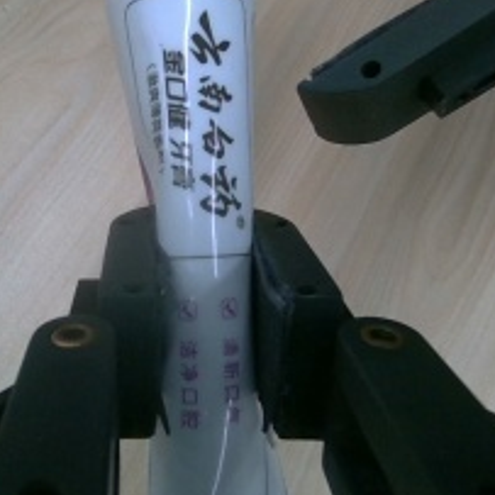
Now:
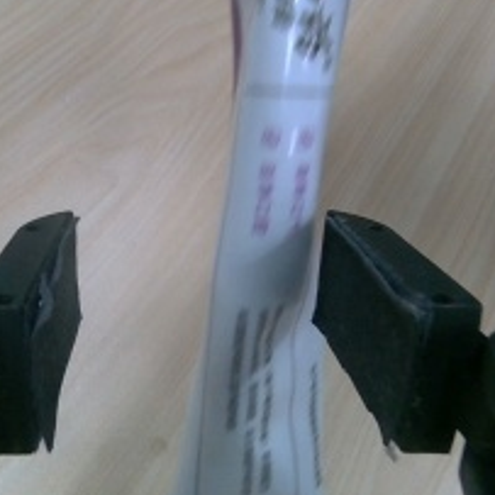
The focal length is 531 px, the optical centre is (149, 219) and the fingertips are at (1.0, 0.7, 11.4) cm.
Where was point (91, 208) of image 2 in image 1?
[44, 133]
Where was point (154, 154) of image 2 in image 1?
[112, 67]
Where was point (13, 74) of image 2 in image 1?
out of view
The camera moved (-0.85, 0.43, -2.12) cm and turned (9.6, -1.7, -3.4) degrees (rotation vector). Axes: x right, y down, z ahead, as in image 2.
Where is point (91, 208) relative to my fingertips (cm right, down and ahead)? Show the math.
Same point in image 1: (44, 133)
Lens distortion: small
With the camera's turn undone = (44, 133) rotated by (-9.6, 1.7, 3.4) degrees = (64, 217)
Disparity in x = 64 − 91 = -27 px
Pixels from centre = 64 − 149 = -85 px
Depth = (focal length × move right − pixels from centre × move ahead) / disparity = (531 × (-0.85) − (-85) × (-2.12)) / (-27) = (-451.35 − 180.2) / (-27) = -631.55 / (-27) = 23.4 cm
Right of the camera = (x − centre x) × depth / focal length = (91 − 149) × 23.4 / 531 = -2.6 cm
Down from the camera = (y − centre y) × depth / focal length = (208 − 219) × 23.4 / 531 = -0.5 cm
From the fingertips = (right, down, depth) − fingertips = (-2.6, -0.5, 23.4) − (1.0, 0.7, 11.4) = (-3.6, -1.2, 12.0) cm
Would the fingertips close on that exact spot? no
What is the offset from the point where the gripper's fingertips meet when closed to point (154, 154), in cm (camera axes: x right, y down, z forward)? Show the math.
Same point in image 1: (112, 67)
Lens distortion: small
With the camera's turn undone = (112, 67) rotated by (-9.6, 1.7, 3.4) degrees = (135, 158)
Disparity in x = 135 − 154 = -19 px
Pixels from centre = 135 − 149 = -14 px
Depth = (focal length × move right − pixels from centre × move ahead) / disparity = (531 × (-0.85) − (-14) × (-2.12)) / (-19) = (-451.35 − 29.68) / (-19) = -481.03 / (-19) = 25.3 cm
Right of the camera = (x − centre x) × depth / focal length = (154 − 149) × 25.3 / 531 = 0.2 cm
Down from the camera = (y − centre y) × depth / focal length = (154 − 219) × 25.3 / 531 = -3.1 cm
From the fingertips = (right, down, depth) − fingertips = (0.2, -3.1, 25.3) − (1.0, 0.7, 11.4) = (-0.8, -3.8, 13.9) cm
Would the fingertips close on that exact spot? no
